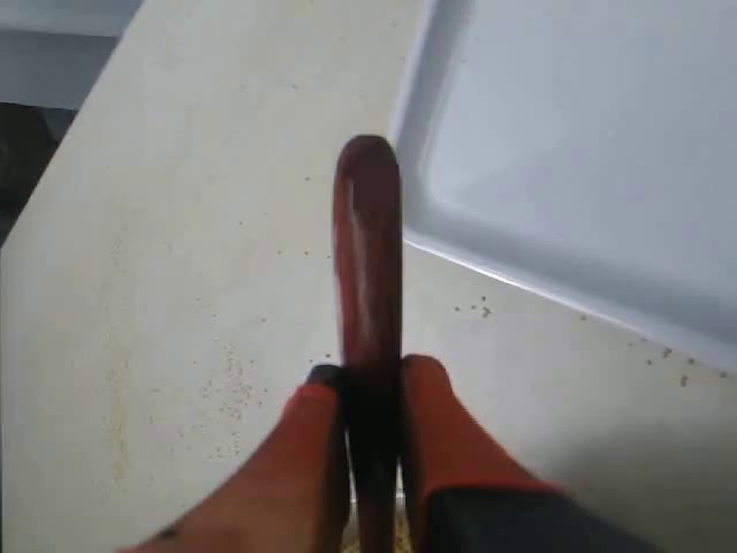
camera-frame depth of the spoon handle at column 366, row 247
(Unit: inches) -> Approx. 3.6 in
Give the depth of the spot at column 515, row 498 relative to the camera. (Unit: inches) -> Approx. 2.8 in
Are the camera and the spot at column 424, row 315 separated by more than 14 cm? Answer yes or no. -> Yes
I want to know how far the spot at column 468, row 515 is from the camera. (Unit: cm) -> Approx. 6.6 cm
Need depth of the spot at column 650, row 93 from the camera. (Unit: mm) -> Approx. 173 mm
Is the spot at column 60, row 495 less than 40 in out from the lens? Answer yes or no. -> Yes
